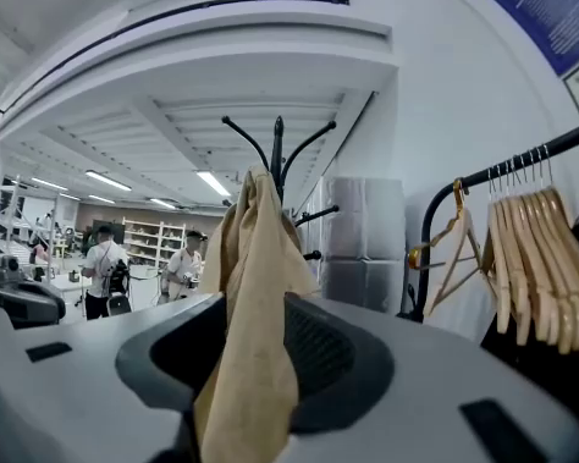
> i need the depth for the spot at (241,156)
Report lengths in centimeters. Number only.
247.2
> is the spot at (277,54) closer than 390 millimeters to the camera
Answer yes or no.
No.
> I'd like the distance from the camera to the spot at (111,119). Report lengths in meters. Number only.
1.313
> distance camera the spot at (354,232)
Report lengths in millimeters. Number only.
725
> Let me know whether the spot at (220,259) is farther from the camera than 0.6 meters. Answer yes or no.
No.
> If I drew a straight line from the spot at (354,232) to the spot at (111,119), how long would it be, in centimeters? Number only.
274.5
